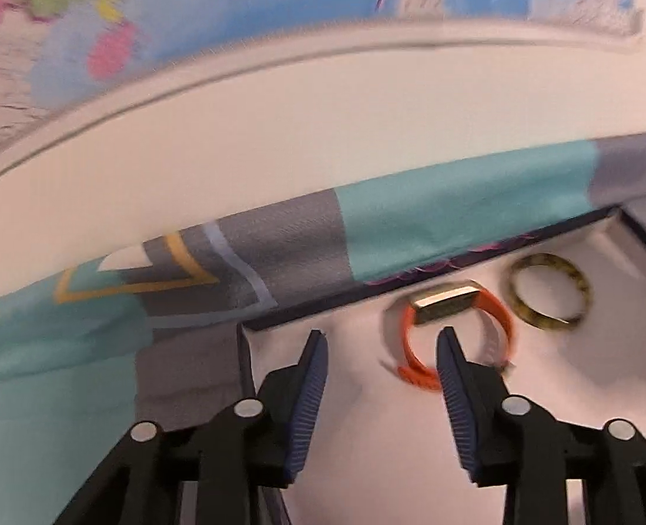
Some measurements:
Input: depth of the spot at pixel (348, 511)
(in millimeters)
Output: 151 mm
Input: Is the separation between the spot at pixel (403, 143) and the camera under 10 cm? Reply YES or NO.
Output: NO
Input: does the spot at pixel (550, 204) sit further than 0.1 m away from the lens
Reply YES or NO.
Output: YES
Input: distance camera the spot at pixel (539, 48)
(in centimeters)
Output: 20.0 cm
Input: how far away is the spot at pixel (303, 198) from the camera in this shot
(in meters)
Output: 0.250 m
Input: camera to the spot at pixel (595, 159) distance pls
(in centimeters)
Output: 26.1 cm
